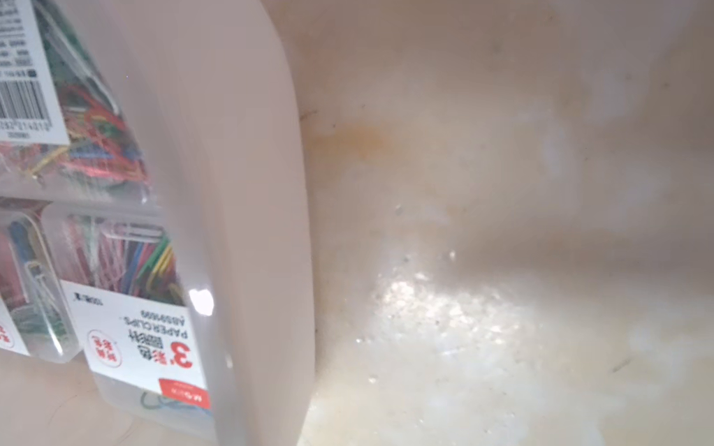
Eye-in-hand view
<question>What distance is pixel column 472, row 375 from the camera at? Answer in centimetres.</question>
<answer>Roughly 13.2 centimetres.</answer>
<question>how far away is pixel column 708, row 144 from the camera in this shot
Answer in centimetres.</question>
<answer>Roughly 10.1 centimetres from the viewpoint.</answer>
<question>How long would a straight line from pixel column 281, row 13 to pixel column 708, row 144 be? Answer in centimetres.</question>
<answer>About 8.3 centimetres apart.</answer>
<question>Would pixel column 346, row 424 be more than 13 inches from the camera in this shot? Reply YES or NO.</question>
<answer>NO.</answer>
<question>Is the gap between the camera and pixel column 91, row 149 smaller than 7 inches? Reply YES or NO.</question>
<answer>YES.</answer>
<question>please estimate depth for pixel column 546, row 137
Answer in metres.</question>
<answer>That's 0.106 metres.</answer>
